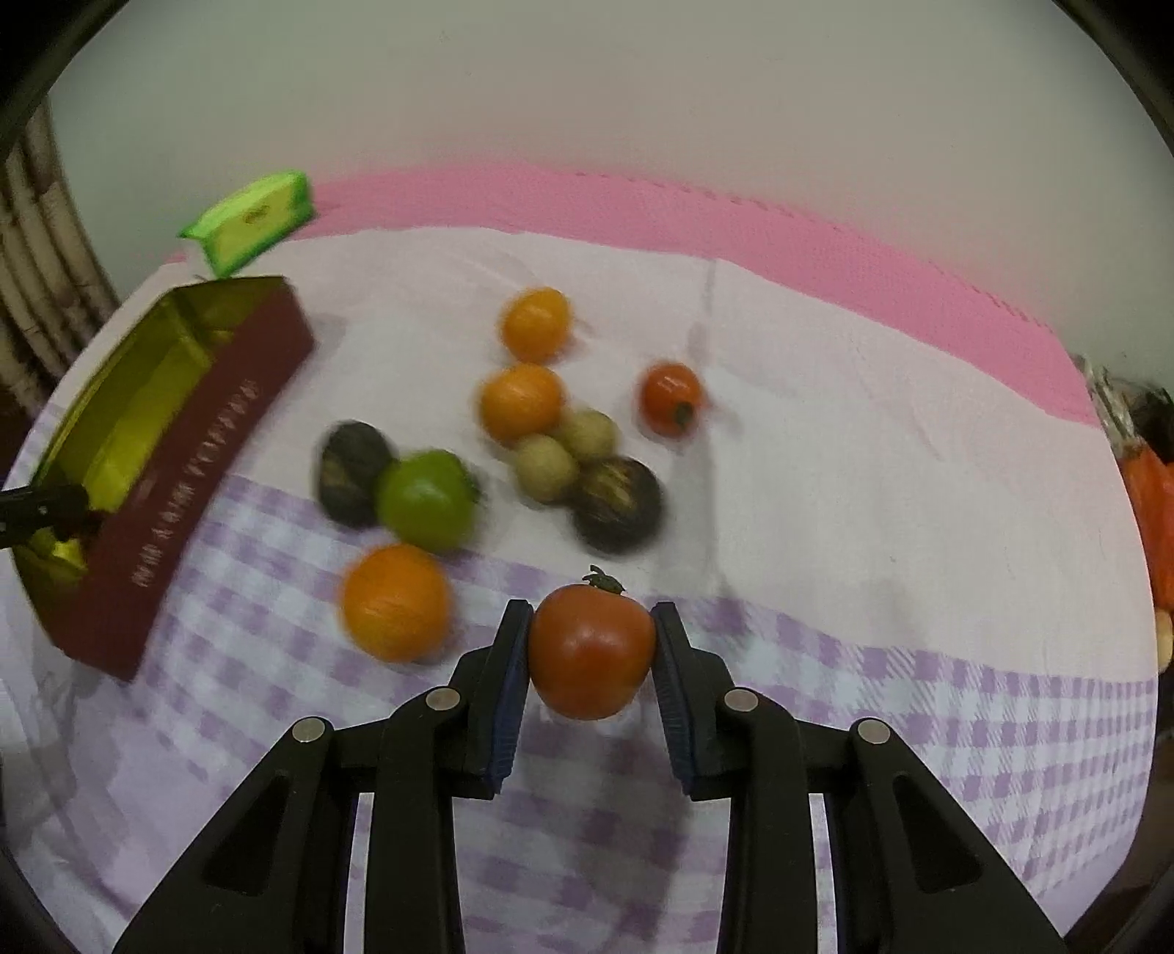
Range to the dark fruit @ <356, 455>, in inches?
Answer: 6.3 inches
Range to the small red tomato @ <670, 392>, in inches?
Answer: 7.2 inches
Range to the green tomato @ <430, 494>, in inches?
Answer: 5.8 inches
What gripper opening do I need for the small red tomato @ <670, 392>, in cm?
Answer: 2.6 centimetres
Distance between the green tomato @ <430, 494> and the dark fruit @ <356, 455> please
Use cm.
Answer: 4.1 centimetres
